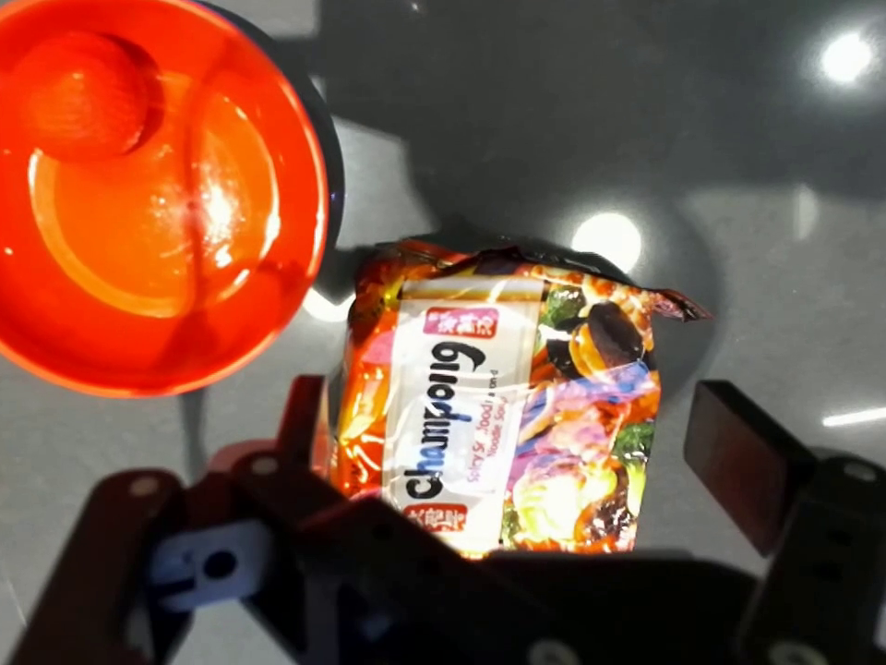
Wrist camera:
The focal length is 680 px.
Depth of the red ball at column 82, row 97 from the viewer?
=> Approximately 22.5cm.
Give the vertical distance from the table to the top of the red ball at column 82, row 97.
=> Approximately 4.9cm.
